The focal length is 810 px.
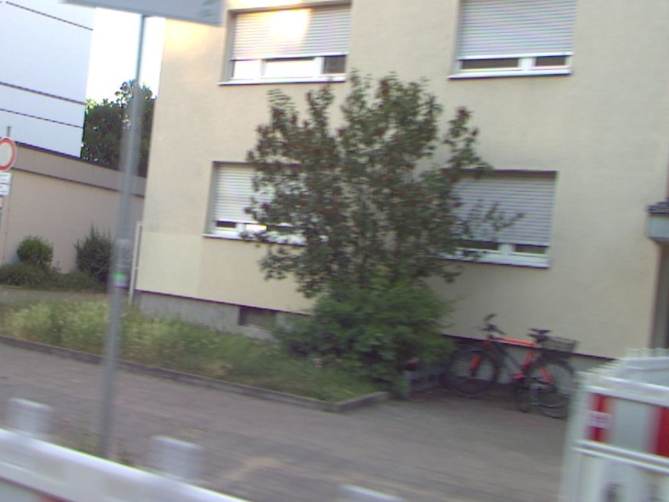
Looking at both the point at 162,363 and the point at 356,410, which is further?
the point at 162,363

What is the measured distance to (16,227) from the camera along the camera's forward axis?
25577 mm

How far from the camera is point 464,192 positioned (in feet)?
44.5

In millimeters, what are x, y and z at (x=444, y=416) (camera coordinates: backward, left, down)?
(-10061, -1264, 1891)

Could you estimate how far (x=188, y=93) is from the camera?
15.5 m

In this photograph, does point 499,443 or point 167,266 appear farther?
point 167,266

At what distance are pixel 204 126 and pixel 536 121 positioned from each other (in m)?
5.84

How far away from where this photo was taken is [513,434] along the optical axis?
31.4 ft

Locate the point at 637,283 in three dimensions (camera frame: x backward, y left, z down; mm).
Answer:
(-12413, -4086, 449)

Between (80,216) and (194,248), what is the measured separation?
14.8 meters

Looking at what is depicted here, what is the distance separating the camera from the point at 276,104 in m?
12.2

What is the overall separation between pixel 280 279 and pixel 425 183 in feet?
7.84

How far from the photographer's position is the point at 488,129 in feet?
43.6

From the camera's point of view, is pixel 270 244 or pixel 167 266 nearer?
pixel 270 244

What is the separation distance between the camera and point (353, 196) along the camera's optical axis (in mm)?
12499

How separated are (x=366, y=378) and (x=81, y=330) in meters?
3.82

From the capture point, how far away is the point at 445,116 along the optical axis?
13530mm

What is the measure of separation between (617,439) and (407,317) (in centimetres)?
625

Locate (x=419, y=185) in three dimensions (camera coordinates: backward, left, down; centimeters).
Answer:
(-1151, -110, -85)

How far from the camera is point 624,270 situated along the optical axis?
12.5 metres

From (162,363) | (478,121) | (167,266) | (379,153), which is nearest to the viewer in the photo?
(162,363)

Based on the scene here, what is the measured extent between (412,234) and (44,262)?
17110 mm

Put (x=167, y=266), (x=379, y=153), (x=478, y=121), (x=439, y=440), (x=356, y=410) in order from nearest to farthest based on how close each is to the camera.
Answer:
(x=439, y=440)
(x=356, y=410)
(x=379, y=153)
(x=478, y=121)
(x=167, y=266)
